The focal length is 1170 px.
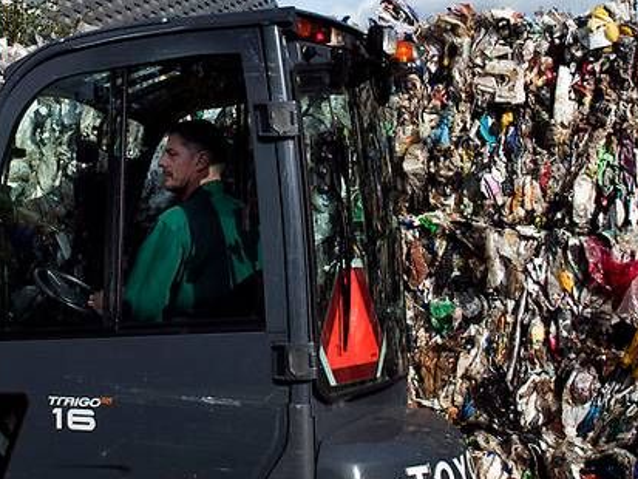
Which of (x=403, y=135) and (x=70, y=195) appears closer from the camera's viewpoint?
(x=70, y=195)

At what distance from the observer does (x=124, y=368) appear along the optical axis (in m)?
3.10

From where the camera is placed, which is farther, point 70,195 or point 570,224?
point 570,224

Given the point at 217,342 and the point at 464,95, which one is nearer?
the point at 217,342

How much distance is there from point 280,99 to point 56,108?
701 millimetres

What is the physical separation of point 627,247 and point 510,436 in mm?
931

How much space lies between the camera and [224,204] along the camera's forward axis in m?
3.15

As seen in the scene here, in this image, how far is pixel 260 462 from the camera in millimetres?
2981

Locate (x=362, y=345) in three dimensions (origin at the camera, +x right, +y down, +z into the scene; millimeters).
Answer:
(120, 297, 3330)

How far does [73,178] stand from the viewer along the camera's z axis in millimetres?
3261

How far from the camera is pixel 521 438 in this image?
5.02m

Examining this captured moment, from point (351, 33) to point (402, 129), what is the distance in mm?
1839

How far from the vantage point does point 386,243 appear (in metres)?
3.67

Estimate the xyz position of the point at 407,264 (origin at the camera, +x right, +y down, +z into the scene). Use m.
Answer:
(0.38, 0.11, 5.22)

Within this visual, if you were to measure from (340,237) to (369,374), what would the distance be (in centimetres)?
41

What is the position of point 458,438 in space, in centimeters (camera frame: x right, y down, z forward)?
(41, 58, 351)

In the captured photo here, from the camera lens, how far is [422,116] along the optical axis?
5328mm

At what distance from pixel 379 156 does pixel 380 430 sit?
908 millimetres

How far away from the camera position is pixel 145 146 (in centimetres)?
321

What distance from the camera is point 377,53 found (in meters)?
3.56

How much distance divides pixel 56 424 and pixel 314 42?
4.10 ft
